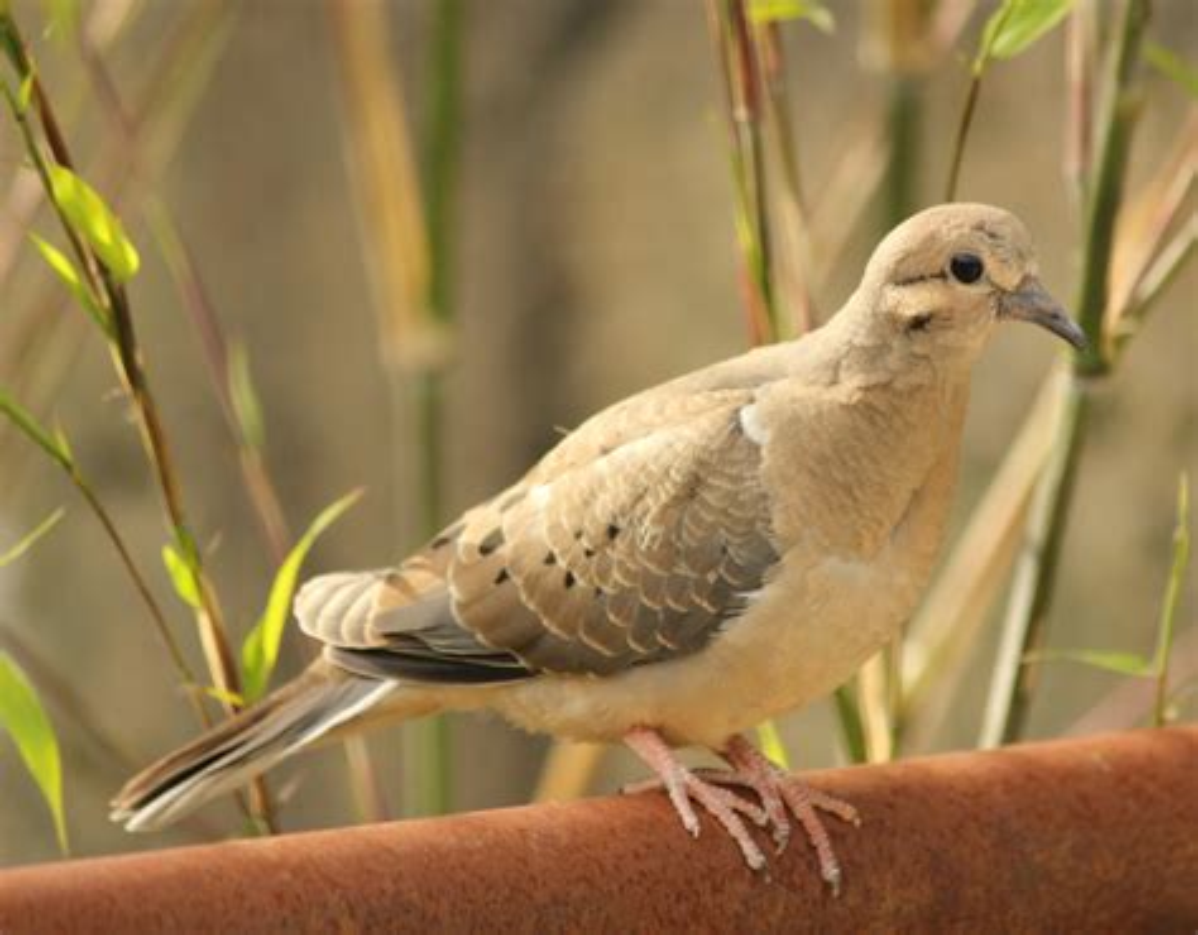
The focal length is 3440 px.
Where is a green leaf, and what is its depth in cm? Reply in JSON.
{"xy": [1173, 595], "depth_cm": 87.0}
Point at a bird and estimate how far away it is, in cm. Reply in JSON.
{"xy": [681, 552], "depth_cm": 89.1}
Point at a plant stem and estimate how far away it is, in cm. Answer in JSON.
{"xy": [1034, 574], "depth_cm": 94.8}
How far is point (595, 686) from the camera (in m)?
0.901
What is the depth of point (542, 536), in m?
0.911
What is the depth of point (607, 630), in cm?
89.5
